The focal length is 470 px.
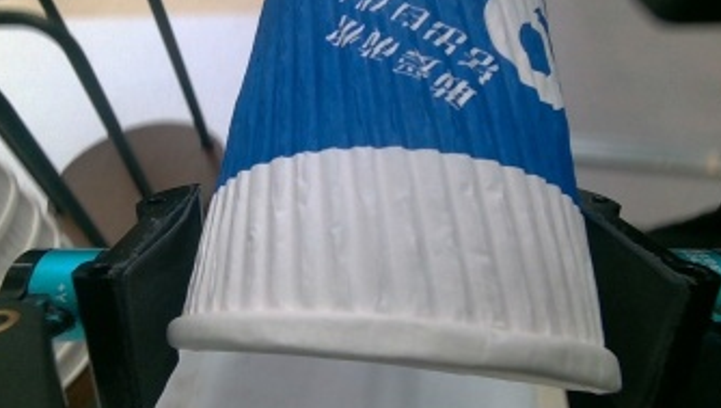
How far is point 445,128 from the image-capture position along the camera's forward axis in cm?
7.1

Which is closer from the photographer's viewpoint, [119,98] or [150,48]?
[119,98]

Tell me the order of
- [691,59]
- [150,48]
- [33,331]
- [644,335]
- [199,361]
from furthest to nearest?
[691,59]
[150,48]
[199,361]
[644,335]
[33,331]

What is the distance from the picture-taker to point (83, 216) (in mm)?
186

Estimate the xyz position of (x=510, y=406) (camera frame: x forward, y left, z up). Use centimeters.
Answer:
(18.8, -5.9, -8.0)

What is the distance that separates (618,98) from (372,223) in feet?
5.306

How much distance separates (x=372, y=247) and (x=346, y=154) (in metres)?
0.015

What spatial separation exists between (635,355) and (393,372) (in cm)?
12.9

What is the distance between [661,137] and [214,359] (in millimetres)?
1450

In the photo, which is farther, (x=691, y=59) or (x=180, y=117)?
(x=691, y=59)

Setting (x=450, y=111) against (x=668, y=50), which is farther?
(x=668, y=50)

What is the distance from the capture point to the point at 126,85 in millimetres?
365

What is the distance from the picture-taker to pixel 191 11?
0.453m

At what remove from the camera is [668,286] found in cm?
7.5

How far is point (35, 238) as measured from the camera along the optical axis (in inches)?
6.41

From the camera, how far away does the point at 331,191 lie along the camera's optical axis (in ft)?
0.220

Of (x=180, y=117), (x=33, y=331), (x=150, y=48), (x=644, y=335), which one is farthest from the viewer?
(x=150, y=48)

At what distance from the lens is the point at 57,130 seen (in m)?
0.328

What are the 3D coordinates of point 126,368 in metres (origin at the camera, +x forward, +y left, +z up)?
(0.072, 0.038, -0.026)

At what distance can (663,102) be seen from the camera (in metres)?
1.430

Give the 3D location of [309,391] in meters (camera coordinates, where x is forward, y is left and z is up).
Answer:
(0.194, 0.021, -0.078)

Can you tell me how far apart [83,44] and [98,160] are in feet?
0.669
